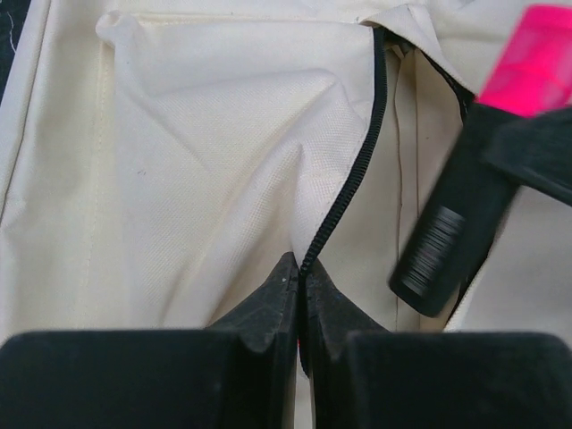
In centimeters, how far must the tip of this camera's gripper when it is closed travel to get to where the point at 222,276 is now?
4.5

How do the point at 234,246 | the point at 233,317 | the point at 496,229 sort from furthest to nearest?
1. the point at 234,246
2. the point at 496,229
3. the point at 233,317

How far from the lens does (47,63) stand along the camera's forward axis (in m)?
0.191

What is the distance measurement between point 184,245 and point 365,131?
0.096 metres

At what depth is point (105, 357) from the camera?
0.108 ft

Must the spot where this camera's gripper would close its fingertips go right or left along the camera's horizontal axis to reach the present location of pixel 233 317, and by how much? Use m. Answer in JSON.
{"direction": "left", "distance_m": 0.018}

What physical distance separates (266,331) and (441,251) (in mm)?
78

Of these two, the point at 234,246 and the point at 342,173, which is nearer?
the point at 342,173

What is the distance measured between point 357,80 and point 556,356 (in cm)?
16.6

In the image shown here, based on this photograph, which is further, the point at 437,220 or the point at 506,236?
the point at 506,236

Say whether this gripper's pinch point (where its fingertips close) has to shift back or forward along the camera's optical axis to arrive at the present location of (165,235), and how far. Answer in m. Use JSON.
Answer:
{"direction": "forward", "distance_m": 0.034}

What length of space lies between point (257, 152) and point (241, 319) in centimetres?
10.1

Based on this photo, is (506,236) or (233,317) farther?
(506,236)

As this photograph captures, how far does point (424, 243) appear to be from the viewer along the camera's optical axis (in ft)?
0.440

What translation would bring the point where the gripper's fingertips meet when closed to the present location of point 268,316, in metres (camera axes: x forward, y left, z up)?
(-0.062, 0.010, -0.004)

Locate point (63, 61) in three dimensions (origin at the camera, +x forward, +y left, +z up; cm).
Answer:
(19.5, 11.0, 7.6)

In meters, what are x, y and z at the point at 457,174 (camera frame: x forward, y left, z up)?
(0.126, -0.057, 0.013)

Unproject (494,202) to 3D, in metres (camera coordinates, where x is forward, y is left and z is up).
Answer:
(0.119, -0.067, 0.004)

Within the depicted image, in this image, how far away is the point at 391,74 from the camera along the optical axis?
0.212m

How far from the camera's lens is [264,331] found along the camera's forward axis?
0.258 ft

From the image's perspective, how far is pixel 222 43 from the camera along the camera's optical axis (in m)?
0.206

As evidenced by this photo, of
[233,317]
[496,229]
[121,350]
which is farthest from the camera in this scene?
[496,229]

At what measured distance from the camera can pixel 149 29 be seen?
0.711 ft

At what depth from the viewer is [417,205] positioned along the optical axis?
0.204 meters

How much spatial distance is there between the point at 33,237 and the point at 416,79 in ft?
0.698

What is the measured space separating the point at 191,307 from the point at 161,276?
0.066ft

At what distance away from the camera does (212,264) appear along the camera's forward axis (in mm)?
177
